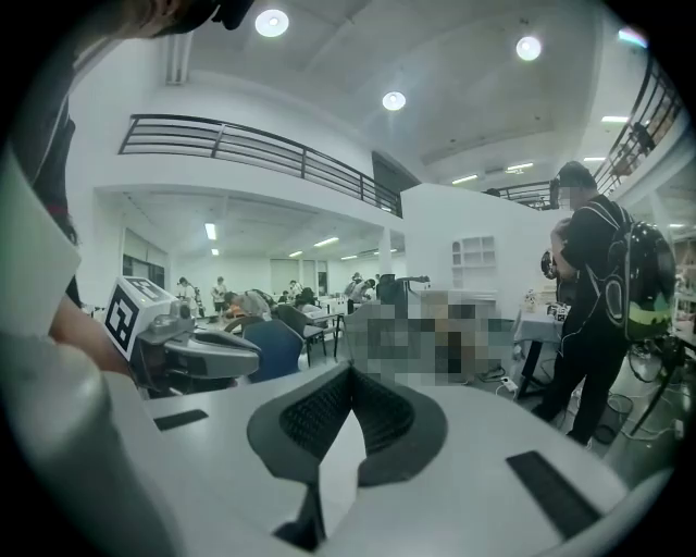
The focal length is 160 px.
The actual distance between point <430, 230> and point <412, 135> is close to 14.0 ft.
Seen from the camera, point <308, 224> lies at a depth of 15.3 ft.
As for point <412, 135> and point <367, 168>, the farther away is point <412, 135>.
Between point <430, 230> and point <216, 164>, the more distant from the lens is point <430, 230>.
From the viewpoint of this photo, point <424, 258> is 14.9 ft away.
